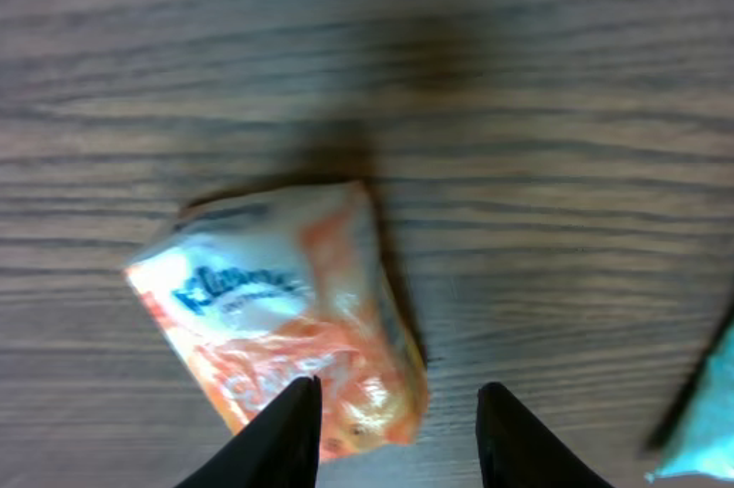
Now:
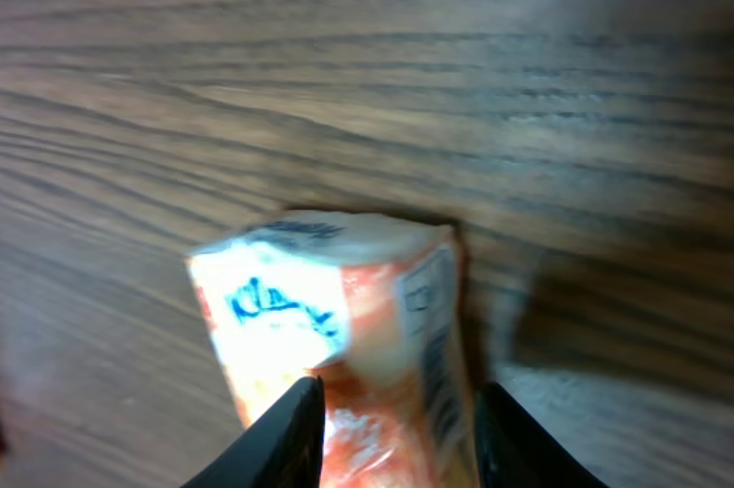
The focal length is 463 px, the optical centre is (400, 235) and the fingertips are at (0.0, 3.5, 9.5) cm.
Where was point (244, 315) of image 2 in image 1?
[197, 305]
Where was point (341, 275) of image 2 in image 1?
[295, 235]
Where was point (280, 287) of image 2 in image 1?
[230, 267]
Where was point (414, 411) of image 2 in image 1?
[377, 329]
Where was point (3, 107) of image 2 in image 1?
out of view
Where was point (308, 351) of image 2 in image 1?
[270, 314]
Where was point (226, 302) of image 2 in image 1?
[176, 299]
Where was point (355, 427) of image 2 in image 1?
[327, 363]
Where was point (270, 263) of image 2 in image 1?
[215, 248]
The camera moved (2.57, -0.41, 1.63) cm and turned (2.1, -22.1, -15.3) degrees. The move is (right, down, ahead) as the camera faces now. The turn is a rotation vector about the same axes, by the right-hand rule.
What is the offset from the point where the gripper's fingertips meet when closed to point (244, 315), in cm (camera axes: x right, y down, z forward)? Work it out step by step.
Same point in image 1: (197, 305)
Lens distortion: small
Without the rotation = (197, 305) rotated by (-2.1, 22.1, 15.3) degrees = (373, 287)
Disparity in x = 373 − 244 = 129 px
Pixels from centre = 373 − 400 = -27 px
Depth = (focal length × move right − pixels from centre × move ahead) / disparity = (463 × 2.57 − (-27) × 1.63) / 129 = (1189.91 − (-44.01)) / 129 = 1233.92 / 129 = 9.6 cm
Right of the camera = (x − centre x) × depth / focal length = (244 − 400) × 9.6 / 463 = -3.2 cm
Down from the camera = (y − centre y) × depth / focal length = (315 − 235) × 9.6 / 463 = 1.7 cm
Offset = (right, down, depth) − fingertips = (-3.2, 1.7, 9.6) − (0.0, 3.5, 9.5) = (-3.2, -1.8, 0.1) cm
Between the fingers? maybe
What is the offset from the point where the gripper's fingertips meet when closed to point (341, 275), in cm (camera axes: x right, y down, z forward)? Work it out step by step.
Same point in image 1: (295, 235)
Lens distortion: small
Without the rotation = (295, 235) rotated by (-2.1, 22.1, 15.3) degrees = (475, 248)
Disparity in x = 475 − 341 = 134 px
Pixels from centre = 475 − 400 = 75 px
Depth = (focal length × move right − pixels from centre × move ahead) / disparity = (463 × 2.57 − 75 × 1.63) / 134 = (1189.91 − 122.25) / 134 = 1067.66 / 134 = 8.0 cm
Right of the camera = (x − centre x) × depth / focal length = (341 − 400) × 8.0 / 463 = -1.0 cm
Down from the camera = (y − centre y) × depth / focal length = (275 − 235) × 8.0 / 463 = 0.7 cm
Offset = (right, down, depth) − fingertips = (-1.0, 0.7, 8.0) − (0.0, 3.5, 9.5) = (-1.0, -2.8, -1.5) cm
Between the fingers? no
